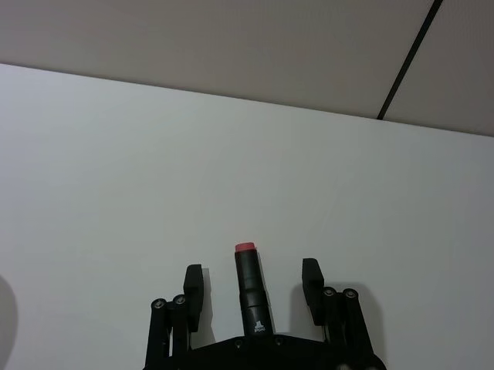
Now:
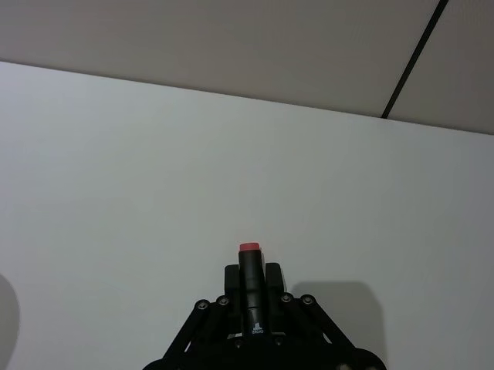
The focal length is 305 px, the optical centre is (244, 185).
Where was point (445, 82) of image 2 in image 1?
[440, 84]
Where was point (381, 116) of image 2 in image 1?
[377, 117]
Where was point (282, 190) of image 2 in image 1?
[281, 191]
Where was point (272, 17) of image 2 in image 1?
[271, 20]
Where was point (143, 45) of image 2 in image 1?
[142, 47]
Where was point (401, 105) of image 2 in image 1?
[398, 106]
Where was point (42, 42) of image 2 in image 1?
[42, 45]
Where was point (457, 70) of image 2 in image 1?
[451, 72]
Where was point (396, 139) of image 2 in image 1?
[392, 140]
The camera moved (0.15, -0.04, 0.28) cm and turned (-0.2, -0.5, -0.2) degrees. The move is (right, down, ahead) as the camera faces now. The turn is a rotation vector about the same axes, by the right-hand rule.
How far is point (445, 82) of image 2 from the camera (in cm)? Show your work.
Same point in image 1: (440, 84)
Lens distortion: small
With the camera's turn undone = (440, 84) rotated by (0.2, 0.5, 0.2) degrees = (444, 83)
Disparity in x = 444 − 445 = -1 px, too small to triangulate
Estimated depth ≈ 21.5 cm
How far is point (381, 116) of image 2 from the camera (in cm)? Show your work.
Same point in image 1: (377, 117)
Lens distortion: small
With the camera's turn undone = (377, 117) rotated by (0.2, 0.5, 0.2) degrees = (381, 116)
Disparity in x = 381 − 381 = 0 px, too small to triangulate
Estimated depth ≈ 25.7 cm
